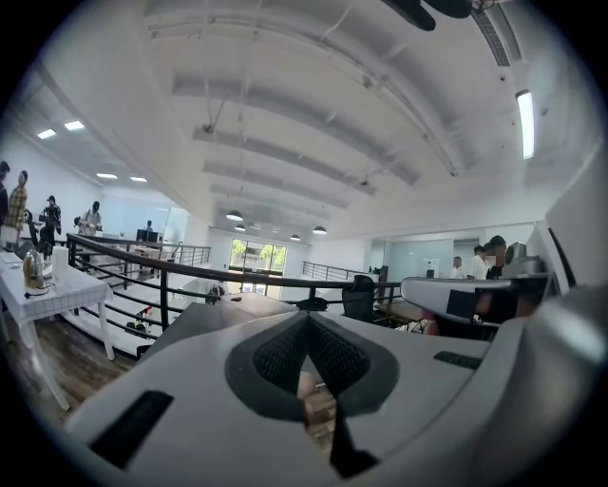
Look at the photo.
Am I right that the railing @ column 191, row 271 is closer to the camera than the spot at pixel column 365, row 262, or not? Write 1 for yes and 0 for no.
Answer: 1
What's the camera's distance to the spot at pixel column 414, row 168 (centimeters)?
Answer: 282.7 cm
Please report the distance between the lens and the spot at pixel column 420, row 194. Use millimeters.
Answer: 3355 mm
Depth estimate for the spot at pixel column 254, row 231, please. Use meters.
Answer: 6.978 m
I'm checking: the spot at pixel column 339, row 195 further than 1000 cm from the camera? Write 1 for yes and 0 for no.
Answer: 0
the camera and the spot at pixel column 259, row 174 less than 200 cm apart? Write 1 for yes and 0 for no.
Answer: 0
